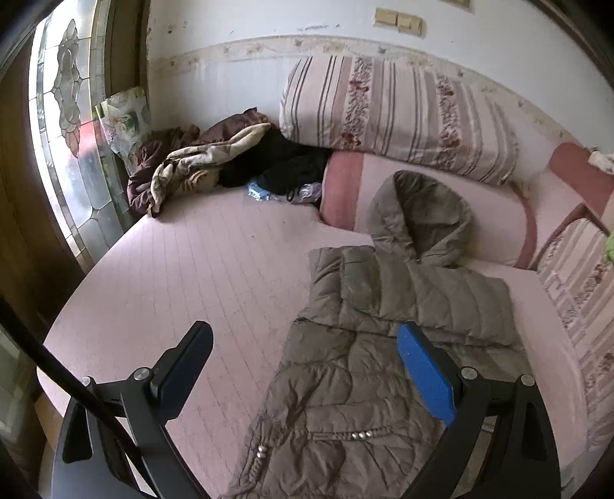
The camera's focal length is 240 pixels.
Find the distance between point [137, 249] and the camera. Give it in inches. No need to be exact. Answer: 21 in
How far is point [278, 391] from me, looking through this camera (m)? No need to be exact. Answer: 0.28 m
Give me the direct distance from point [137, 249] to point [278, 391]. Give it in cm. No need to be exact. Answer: 53 cm
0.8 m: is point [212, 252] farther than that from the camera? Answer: No
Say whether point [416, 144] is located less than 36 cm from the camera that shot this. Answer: No
